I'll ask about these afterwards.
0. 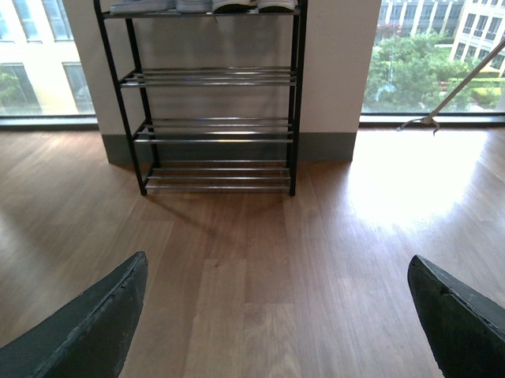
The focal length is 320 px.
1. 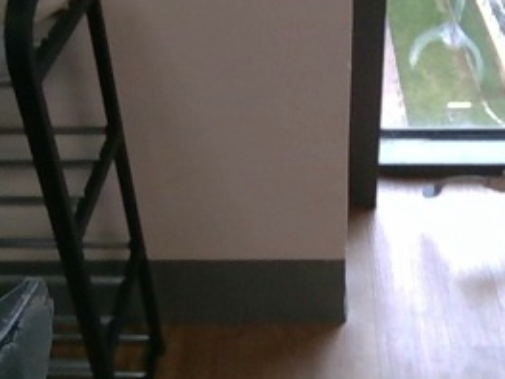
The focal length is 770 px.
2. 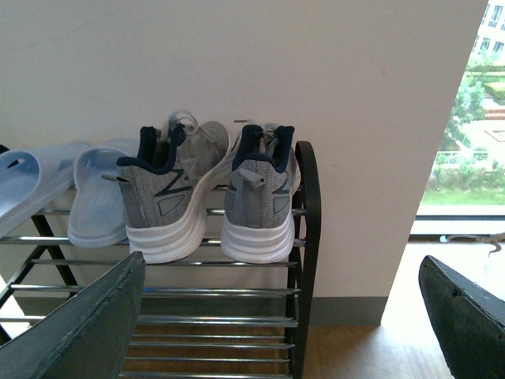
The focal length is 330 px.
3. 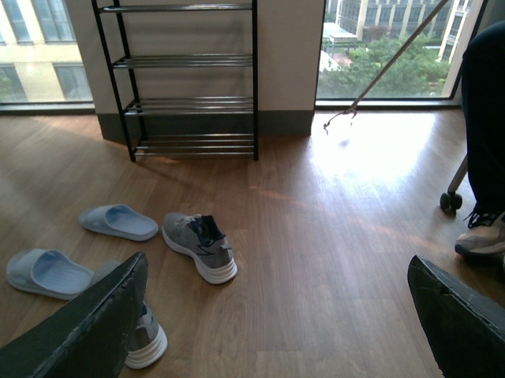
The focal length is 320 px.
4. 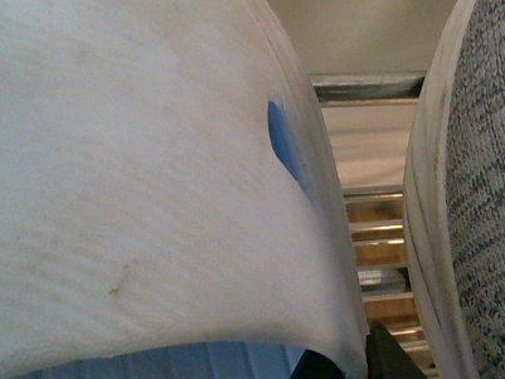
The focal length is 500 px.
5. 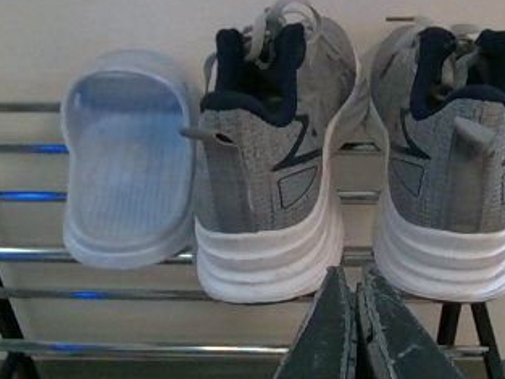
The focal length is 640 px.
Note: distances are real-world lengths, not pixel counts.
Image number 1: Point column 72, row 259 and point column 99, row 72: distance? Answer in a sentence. In the real scene, point column 72, row 259 and point column 99, row 72 are separated by 7.7 in, point to point.
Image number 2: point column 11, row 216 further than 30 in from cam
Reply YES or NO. NO
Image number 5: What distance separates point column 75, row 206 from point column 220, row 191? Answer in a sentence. In the real scene, point column 75, row 206 and point column 220, row 191 are separated by 5.4 in, point to point.
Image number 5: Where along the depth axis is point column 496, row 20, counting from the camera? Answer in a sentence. In camera coordinates, point column 496, row 20 has a depth of 18.9 in.
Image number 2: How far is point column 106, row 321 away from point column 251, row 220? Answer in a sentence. As the crow flies, point column 106, row 321 to point column 251, row 220 is 10.6 in.
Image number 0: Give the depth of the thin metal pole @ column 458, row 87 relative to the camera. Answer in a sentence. The camera is separated from the thin metal pole @ column 458, row 87 by 50.6 in.
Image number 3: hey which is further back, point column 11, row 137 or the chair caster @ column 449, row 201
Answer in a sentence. Looking at point column 11, row 137 and the chair caster @ column 449, row 201, the one further back is point column 11, row 137.
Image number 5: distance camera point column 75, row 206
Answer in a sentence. Point column 75, row 206 lies at roughly 15.9 in from the camera.
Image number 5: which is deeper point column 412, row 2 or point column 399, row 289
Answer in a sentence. Of point column 412, row 2 and point column 399, row 289, the more remote from the camera is point column 412, row 2.
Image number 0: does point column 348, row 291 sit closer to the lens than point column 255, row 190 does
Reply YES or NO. YES
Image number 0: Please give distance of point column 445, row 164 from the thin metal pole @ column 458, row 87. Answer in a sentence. The direct distance between point column 445, row 164 and the thin metal pole @ column 458, row 87 works out to 14.4 in.
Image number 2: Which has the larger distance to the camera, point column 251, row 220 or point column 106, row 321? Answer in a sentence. Between point column 251, row 220 and point column 106, row 321, the object deeper in the scene is point column 251, row 220.
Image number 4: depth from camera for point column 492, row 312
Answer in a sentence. Relative to the camera, point column 492, row 312 sits at a depth of 3.9 in.
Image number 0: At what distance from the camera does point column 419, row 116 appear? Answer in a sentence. The camera sees point column 419, row 116 at a depth of 57.7 in.
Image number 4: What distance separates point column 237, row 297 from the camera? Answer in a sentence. Looking through the camera, point column 237, row 297 is about 2.6 in away.
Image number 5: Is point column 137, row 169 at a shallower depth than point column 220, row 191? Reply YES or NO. NO
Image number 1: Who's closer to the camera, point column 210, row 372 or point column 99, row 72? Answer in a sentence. Between point column 99, row 72 and point column 210, row 372, the nearer to the camera turns out to be point column 99, row 72.
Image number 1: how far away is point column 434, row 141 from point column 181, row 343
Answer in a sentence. The distance from point column 181, row 343 to point column 434, row 141 is 21.8 in.
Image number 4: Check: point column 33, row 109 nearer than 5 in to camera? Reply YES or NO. YES
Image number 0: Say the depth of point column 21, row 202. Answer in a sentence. The distance between the lens and point column 21, row 202 is 41.1 in.
